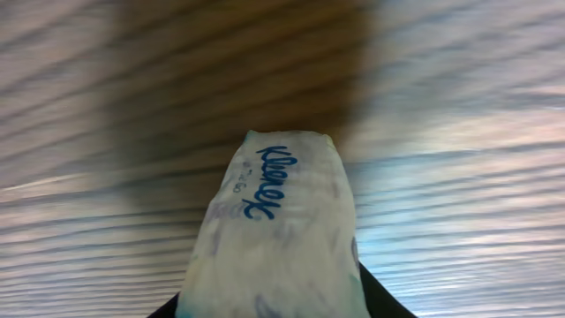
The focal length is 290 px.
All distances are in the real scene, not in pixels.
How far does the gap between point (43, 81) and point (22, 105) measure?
0.011 m

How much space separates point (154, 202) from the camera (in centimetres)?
9.0

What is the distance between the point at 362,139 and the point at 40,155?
0.093 meters

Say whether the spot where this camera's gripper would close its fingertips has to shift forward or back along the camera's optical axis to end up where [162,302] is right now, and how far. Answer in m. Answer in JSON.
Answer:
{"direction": "forward", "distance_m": 0.020}

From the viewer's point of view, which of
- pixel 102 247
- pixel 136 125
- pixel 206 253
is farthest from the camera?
pixel 102 247

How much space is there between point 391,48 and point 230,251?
0.056 metres

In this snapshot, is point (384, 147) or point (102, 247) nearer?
point (384, 147)

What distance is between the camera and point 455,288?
10.3 cm

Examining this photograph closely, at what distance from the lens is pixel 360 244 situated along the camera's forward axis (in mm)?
94

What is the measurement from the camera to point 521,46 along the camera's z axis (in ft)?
0.206

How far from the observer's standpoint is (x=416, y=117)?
2.84 inches

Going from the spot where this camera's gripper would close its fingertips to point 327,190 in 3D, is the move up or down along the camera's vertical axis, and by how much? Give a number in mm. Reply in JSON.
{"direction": "up", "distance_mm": 27}

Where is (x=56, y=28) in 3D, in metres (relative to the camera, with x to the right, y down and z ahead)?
(-0.053, -0.030, 0.066)

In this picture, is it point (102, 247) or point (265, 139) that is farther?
point (102, 247)

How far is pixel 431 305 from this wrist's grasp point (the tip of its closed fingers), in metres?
0.062

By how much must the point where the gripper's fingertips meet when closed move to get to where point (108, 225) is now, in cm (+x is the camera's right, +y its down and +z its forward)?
(-5.8, -1.1, 0.1)

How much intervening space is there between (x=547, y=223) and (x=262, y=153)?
89 millimetres

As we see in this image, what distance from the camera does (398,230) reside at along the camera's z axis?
0.091m

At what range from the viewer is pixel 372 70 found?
0.220 feet

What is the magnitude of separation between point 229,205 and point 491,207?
77 mm

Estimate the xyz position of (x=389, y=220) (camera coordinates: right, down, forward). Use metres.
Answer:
(0.033, 0.019, 0.089)

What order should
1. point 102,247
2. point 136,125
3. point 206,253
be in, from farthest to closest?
1. point 102,247
2. point 136,125
3. point 206,253

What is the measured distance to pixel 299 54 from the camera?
6.6 cm

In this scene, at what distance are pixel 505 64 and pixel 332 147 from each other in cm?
4.3

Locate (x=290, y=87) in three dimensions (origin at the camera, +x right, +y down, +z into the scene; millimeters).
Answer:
(2, -18, 70)

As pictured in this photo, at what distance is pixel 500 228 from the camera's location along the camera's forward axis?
8.8 cm
